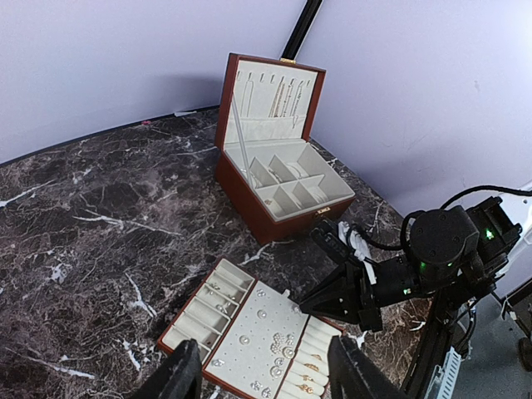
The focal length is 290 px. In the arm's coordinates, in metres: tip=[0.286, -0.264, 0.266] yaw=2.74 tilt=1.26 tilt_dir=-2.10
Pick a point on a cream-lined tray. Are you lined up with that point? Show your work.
Cream-lined tray: at (263, 349)
Spot straight below the gripper: below the picture
Gap right in the picture ≈ 0.090 m
Gap up in the picture ≈ 0.078 m
Picture right, in the arm's axes = (cos(yaw), sin(yaw)) = (cos(2.74), sin(2.74)) = (-0.920, 0.391)
Picture up, in the arm's axes = (-sin(yaw), cos(yaw)) = (-0.391, -0.920)
Move = gap right · picture right + gap up · picture up = 0.090 · (-0.920, 0.391) + 0.078 · (-0.391, -0.920) = (-0.113, -0.037) m
Target = tip + move = (0.286, -0.264) + (-0.113, -0.037) = (0.173, -0.301) m
Length of the move = √((-0.113)² + (-0.037)²) = 0.119 m
Lined up (within 0.02 m)? 0.119 ≥ 0.02, so no
